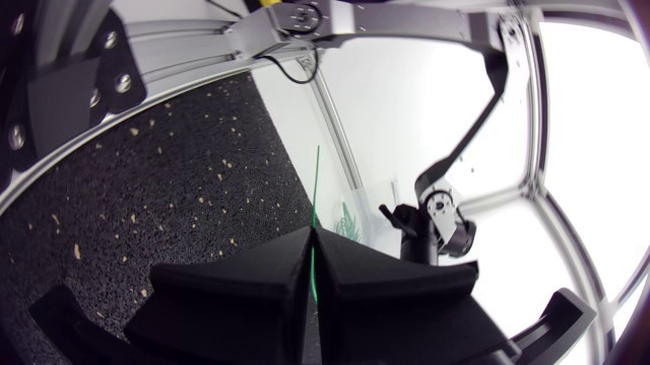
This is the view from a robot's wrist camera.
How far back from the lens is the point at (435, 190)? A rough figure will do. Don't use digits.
Twenty-nine centimetres.
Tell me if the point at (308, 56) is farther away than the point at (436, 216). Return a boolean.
True
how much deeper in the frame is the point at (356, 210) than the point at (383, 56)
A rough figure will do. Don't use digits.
Ten centimetres.
